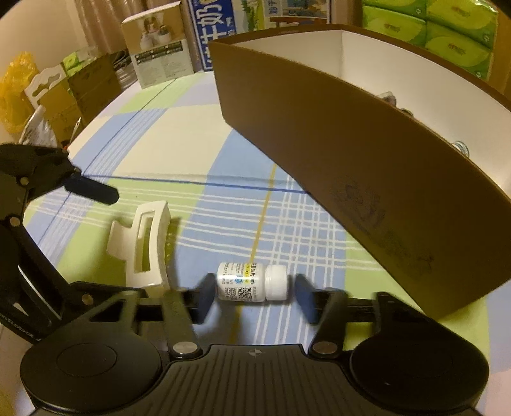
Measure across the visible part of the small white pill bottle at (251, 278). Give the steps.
True size ≈ 2.6 cm
Edge pixels: (251, 301), (252, 263)
Apparent size = √((252 - 251)² + (301 - 263)²) = 38 px
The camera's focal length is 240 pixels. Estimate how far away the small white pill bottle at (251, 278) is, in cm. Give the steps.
Depth = focal length × true size / apparent size = 240 × 2.6 / 38 = 16.4 cm
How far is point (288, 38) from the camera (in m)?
0.264
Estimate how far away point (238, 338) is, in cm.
15.4
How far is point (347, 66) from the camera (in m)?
0.336
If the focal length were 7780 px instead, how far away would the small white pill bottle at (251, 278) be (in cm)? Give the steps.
Depth = focal length × true size / apparent size = 7780 × 2.6 / 38 = 532.3 cm
